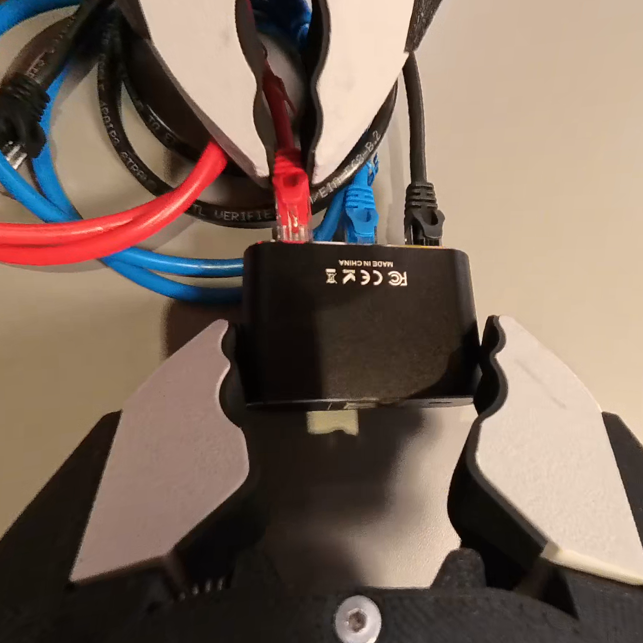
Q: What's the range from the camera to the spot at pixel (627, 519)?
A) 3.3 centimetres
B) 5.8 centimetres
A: B) 5.8 centimetres
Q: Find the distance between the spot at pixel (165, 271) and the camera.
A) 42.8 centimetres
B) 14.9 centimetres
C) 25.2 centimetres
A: B) 14.9 centimetres
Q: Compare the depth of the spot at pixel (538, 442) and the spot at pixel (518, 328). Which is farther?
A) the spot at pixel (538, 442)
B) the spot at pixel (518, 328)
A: B) the spot at pixel (518, 328)
